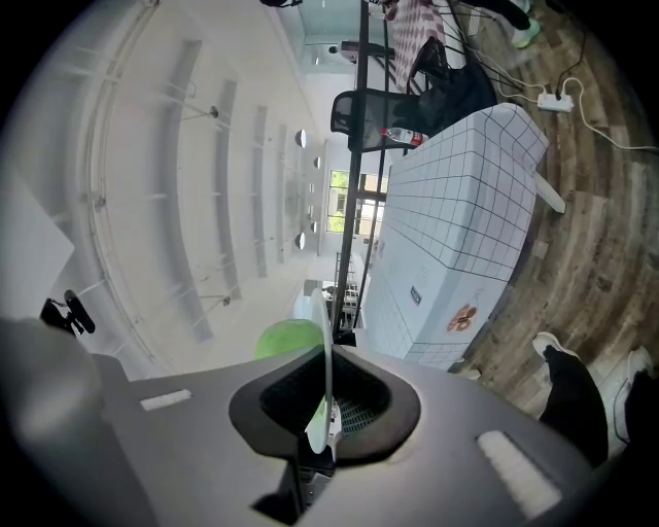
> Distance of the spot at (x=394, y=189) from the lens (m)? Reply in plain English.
In this image, the depth of the spot at (x=394, y=189) is roughly 0.82 m.
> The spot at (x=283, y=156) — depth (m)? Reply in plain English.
In this image, the depth of the spot at (x=283, y=156) is roughly 4.35 m.
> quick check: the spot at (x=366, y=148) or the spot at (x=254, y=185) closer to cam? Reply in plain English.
Weighing the spot at (x=366, y=148) against the spot at (x=254, y=185) for camera distance, the nearer is the spot at (x=366, y=148).
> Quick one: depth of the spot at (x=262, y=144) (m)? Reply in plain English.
Along the camera's viewing axis, the spot at (x=262, y=144) is 3.42 m out.
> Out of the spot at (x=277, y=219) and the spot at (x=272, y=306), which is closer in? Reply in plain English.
Comparing the spot at (x=277, y=219) and the spot at (x=272, y=306), the smaller distance from the camera belongs to the spot at (x=272, y=306).
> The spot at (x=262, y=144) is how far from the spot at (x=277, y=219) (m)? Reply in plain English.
The Euclidean distance from the spot at (x=277, y=219) to the spot at (x=262, y=144) measures 2.34 m.
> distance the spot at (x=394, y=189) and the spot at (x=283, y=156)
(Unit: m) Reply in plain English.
Between the spot at (x=394, y=189) and the spot at (x=283, y=156), the distance is 5.05 m.
